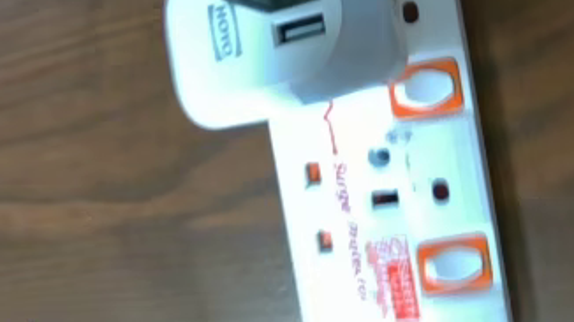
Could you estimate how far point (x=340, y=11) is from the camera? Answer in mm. 142mm
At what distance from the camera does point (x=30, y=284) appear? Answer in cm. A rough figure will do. 28cm
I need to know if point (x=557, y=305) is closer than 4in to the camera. No
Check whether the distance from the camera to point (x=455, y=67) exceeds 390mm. No
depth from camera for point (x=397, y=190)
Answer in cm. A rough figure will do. 18cm
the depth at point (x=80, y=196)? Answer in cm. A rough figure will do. 27cm
